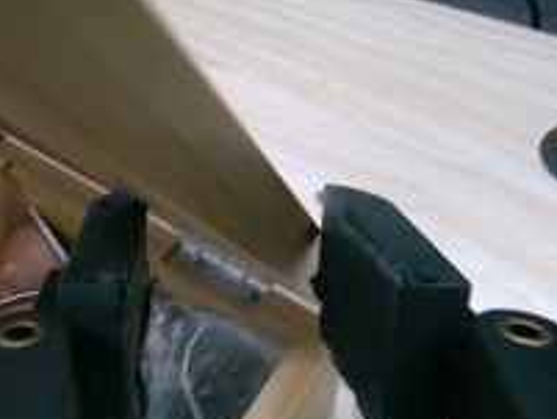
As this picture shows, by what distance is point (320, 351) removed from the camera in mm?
191

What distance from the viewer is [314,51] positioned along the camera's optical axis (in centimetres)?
38.3

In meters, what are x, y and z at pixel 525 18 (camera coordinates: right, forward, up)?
(0.515, 1.361, 0.407)

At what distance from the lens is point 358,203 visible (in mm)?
99

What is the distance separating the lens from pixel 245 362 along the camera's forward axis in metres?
0.20

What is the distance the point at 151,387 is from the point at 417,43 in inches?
10.96

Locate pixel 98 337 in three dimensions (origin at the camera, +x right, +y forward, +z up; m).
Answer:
(-0.022, 0.070, -0.015)

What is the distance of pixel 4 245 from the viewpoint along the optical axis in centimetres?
23.9

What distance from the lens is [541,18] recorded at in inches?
53.33

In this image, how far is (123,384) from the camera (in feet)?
0.24

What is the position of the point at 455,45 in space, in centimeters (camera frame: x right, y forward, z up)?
(10.6, 38.4, 9.9)

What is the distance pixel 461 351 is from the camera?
7.6cm

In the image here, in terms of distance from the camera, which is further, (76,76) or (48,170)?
(48,170)

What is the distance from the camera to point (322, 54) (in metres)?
0.38

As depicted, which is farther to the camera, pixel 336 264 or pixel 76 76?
pixel 336 264

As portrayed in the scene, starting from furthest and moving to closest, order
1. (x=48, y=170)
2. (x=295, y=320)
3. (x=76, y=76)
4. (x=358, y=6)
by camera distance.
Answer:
1. (x=358, y=6)
2. (x=48, y=170)
3. (x=295, y=320)
4. (x=76, y=76)

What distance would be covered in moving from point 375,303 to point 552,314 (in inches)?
8.91

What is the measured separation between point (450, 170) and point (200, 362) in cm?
18.4

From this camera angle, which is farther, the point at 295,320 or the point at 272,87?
the point at 272,87

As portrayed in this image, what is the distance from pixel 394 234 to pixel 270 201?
0.71 inches

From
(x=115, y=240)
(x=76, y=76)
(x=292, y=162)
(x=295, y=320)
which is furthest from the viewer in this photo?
(x=292, y=162)

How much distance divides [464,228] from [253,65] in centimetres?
16.0
